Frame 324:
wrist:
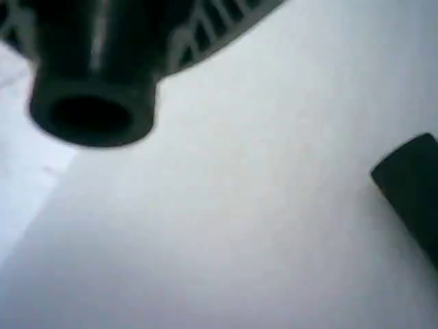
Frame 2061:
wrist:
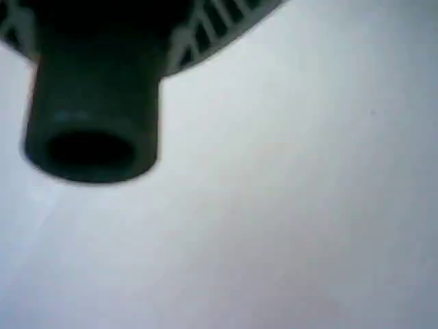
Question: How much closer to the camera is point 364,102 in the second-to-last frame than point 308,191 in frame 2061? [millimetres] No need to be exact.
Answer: 118 mm

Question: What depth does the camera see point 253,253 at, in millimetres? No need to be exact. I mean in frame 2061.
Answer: 264 mm

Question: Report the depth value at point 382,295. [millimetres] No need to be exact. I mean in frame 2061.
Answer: 283 mm

